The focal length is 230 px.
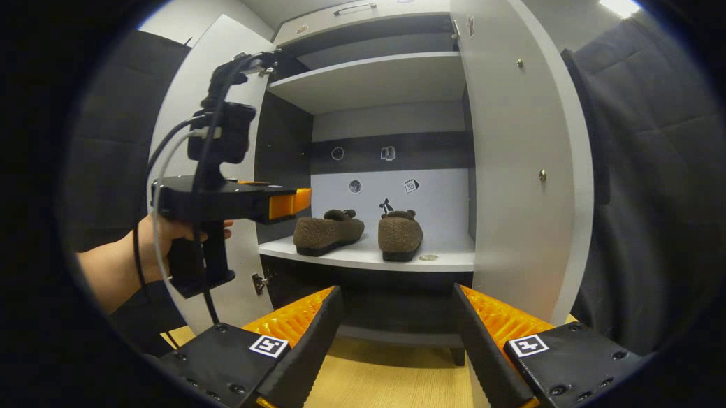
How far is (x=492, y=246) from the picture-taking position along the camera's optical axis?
253mm

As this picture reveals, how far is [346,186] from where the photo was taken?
737 mm

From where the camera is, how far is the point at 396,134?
664mm

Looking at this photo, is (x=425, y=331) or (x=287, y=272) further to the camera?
(x=287, y=272)

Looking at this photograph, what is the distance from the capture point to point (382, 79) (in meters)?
0.487

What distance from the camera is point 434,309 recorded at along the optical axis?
0.486 m

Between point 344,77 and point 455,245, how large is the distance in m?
0.546

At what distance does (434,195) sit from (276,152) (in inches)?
19.14

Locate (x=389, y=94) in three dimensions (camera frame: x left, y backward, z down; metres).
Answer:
(-0.067, -0.580, -0.363)

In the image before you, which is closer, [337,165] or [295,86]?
[295,86]

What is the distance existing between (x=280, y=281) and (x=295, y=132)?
51.2 cm

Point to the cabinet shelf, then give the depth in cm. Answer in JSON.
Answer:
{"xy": [369, 257], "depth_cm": 43.6}

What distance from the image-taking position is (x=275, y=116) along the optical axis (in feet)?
1.853

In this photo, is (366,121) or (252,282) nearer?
(252,282)

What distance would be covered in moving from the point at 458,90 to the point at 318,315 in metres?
0.654

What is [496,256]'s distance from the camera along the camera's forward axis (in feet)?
0.778

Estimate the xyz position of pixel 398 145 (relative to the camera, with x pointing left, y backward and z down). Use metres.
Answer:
(-0.107, -0.664, -0.205)

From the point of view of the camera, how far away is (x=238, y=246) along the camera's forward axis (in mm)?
452
